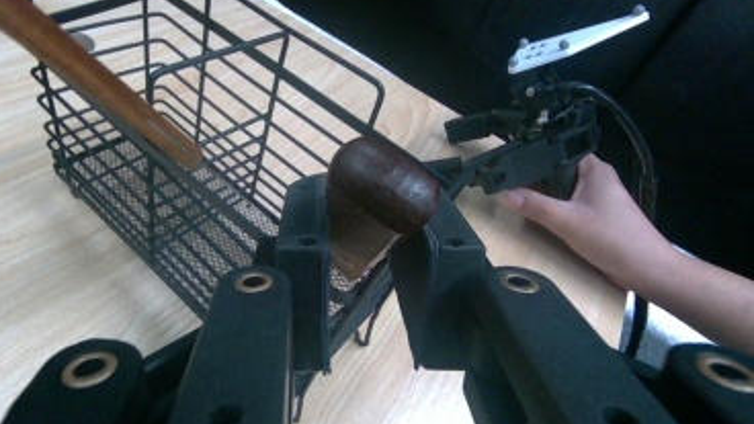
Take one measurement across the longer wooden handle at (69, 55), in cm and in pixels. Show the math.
Real span ≈ 1.0 cm
Endpoints: (55, 73), (79, 43)
Span in pixels = √((79 - 55)² + (73 - 43)²) = 38 px
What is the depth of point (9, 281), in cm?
24.6
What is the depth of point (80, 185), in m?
0.28
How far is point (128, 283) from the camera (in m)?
0.26
